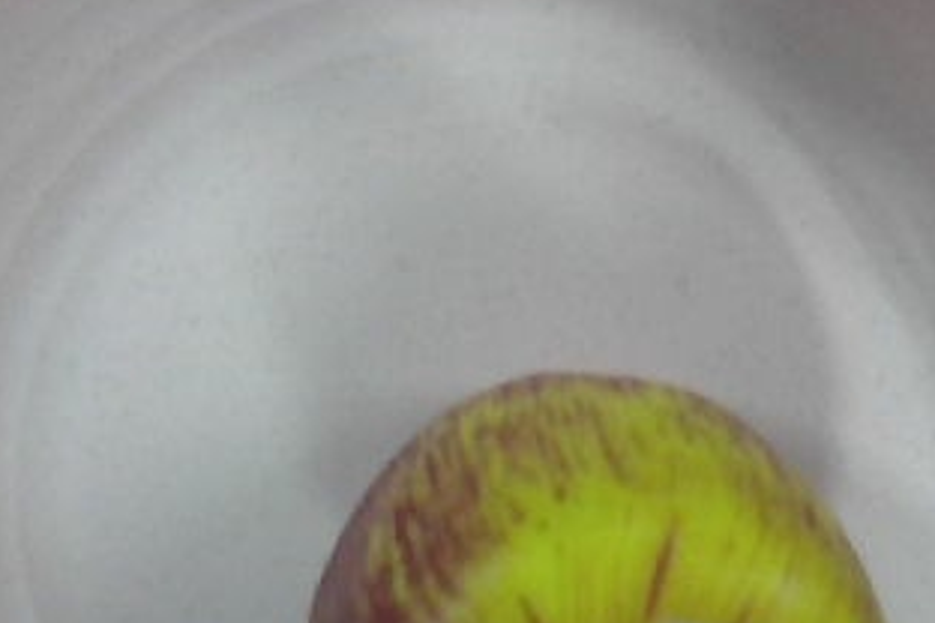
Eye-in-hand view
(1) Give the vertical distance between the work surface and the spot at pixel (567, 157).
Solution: ~0.0 cm
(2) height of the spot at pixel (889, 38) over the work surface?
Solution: ~1.6 cm
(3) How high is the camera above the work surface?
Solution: ~20.7 cm
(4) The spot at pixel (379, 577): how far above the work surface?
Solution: ~5.1 cm
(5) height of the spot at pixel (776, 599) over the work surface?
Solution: ~6.4 cm
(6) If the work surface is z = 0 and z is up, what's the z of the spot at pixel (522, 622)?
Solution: ~6.4 cm
